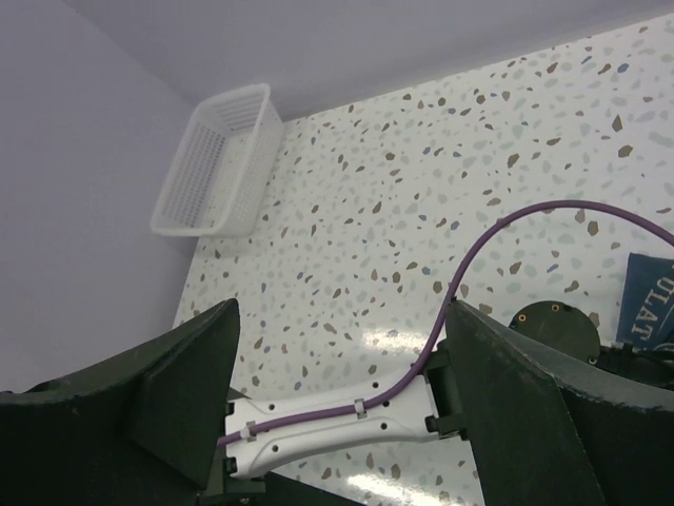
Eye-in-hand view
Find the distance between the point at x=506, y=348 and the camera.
0.096 metres
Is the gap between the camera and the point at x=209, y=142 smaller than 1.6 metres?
yes
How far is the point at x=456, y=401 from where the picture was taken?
0.335 metres
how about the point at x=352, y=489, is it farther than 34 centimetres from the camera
yes
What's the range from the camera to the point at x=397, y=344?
0.611 metres
